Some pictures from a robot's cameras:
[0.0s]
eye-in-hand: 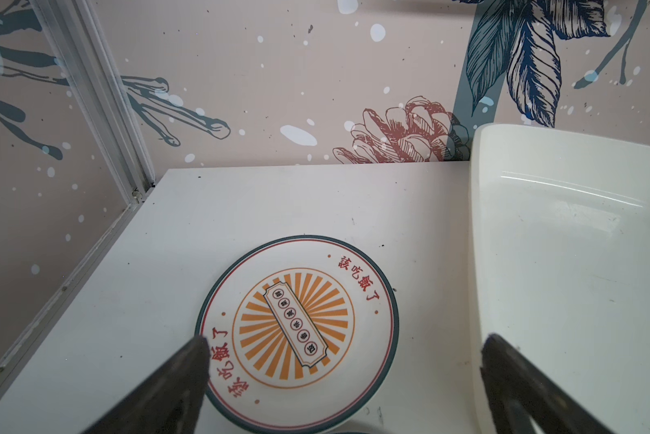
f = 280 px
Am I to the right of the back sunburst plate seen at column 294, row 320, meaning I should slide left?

yep

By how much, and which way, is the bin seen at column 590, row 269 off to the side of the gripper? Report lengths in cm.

28.9 right

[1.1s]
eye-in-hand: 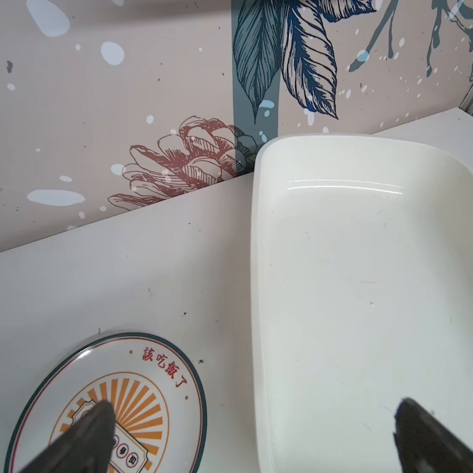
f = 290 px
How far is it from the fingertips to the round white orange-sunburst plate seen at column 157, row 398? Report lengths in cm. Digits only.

25.3

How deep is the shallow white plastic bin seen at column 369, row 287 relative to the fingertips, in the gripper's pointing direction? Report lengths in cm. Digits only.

26.4

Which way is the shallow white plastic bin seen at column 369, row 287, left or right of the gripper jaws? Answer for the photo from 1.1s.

right

